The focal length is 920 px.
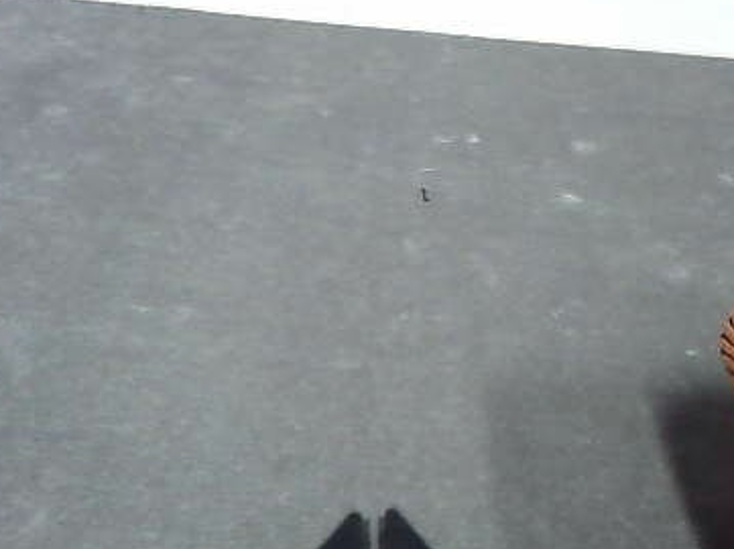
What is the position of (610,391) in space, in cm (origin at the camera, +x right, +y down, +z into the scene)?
(9.4, 4.5, 35.2)

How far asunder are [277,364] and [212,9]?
0.458 m

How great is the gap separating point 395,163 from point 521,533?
274 millimetres

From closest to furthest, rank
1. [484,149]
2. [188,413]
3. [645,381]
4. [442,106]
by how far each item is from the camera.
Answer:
[188,413] → [645,381] → [484,149] → [442,106]

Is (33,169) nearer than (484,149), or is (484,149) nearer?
(33,169)

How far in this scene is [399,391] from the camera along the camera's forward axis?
34.3 cm

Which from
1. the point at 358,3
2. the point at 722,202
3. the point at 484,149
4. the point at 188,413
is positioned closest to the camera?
the point at 188,413

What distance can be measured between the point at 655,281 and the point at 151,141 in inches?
11.00

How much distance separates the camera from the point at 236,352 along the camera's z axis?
13.98 inches

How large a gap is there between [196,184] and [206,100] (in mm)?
117

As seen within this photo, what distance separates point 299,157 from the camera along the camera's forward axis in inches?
20.31

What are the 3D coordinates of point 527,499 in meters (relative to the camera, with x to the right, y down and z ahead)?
(0.053, 0.074, 0.299)

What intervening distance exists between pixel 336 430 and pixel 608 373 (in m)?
0.115

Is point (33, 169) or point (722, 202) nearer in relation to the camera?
point (33, 169)

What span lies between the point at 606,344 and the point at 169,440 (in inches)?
7.16

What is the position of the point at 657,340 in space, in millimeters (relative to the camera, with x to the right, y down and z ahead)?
(122, 28, 386)

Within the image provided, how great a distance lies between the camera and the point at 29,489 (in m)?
0.287

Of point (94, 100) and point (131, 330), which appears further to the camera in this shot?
point (94, 100)

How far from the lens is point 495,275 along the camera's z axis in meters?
0.422

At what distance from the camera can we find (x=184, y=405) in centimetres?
32.6

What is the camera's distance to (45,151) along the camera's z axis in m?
0.496

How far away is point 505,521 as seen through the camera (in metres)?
0.289

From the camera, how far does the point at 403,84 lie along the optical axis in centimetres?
63.3
